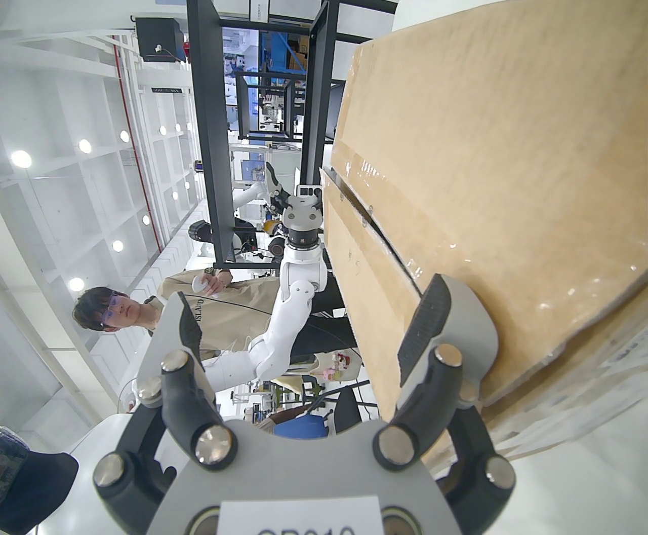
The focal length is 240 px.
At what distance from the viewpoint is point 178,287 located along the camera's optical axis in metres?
1.038

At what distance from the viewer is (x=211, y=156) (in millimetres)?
694

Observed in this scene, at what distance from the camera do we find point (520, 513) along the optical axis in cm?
22.3

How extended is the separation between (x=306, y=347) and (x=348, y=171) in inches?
31.83

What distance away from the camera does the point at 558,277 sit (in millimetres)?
66

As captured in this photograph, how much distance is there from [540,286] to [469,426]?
0.047 m

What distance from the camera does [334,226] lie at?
0.299 meters

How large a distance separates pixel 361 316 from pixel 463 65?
0.596 feet

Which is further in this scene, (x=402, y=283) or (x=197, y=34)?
(x=197, y=34)

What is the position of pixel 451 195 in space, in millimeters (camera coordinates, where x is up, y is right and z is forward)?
(31, 59, 107)

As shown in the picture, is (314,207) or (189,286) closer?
(314,207)

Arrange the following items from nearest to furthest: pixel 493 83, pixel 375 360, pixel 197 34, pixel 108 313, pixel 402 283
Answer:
1. pixel 493 83
2. pixel 402 283
3. pixel 375 360
4. pixel 197 34
5. pixel 108 313

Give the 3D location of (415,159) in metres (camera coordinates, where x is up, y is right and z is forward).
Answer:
(0.059, 0.053, 0.133)

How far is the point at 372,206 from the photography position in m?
0.186

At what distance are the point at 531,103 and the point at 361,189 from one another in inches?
5.56

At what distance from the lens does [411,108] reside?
0.137 m

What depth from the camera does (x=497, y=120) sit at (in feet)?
0.274

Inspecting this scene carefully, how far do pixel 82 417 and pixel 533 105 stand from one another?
450.0 centimetres

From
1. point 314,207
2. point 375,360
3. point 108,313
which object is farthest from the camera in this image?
point 108,313

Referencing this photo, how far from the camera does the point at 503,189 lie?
82 mm

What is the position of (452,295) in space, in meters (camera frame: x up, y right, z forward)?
(-0.011, 0.047, 0.084)

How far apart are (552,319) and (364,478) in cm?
6.8

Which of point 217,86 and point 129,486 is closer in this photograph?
point 129,486
